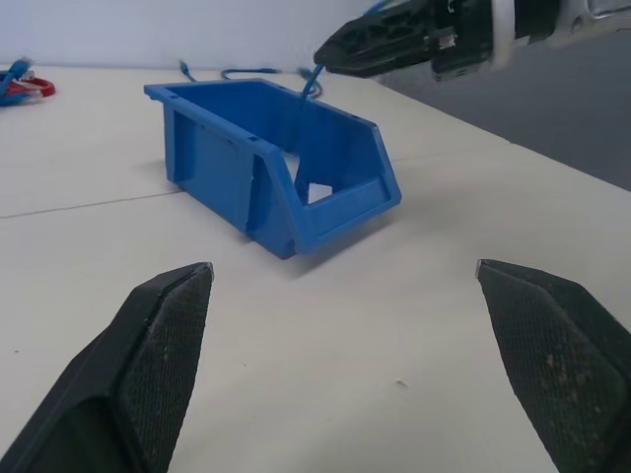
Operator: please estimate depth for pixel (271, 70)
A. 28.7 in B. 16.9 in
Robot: A
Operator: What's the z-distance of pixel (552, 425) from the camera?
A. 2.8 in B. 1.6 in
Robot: A
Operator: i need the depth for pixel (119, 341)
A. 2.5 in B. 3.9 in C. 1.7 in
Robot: A
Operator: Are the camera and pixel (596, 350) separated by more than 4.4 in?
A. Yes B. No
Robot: B
